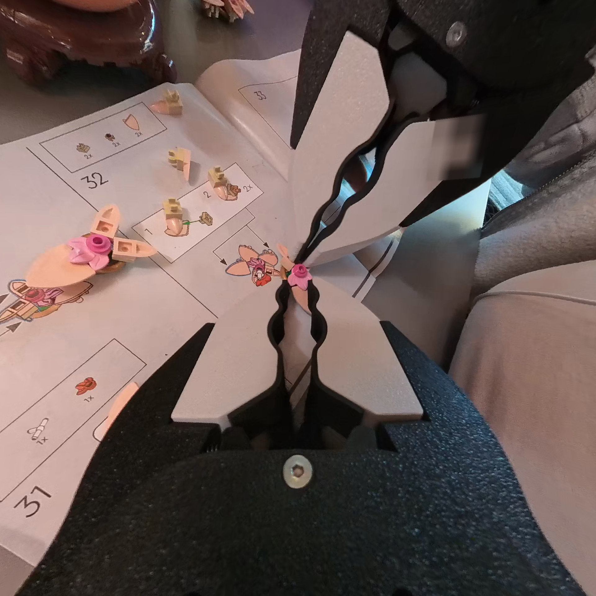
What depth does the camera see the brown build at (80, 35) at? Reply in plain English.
The brown build at (80, 35) appears at a camera distance of 11.1 centimetres.
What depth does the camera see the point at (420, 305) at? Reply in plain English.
The point at (420, 305) appears at a camera distance of 20.6 centimetres.
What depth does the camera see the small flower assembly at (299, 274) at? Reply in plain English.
The small flower assembly at (299, 274) appears at a camera distance of 14.4 centimetres.
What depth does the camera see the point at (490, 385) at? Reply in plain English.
The point at (490, 385) appears at a camera distance of 15.9 centimetres.
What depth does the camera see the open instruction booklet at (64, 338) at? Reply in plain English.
The open instruction booklet at (64, 338) appears at a camera distance of 10.1 centimetres.
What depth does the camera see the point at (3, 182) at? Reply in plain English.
The point at (3, 182) appears at a camera distance of 10.5 centimetres.
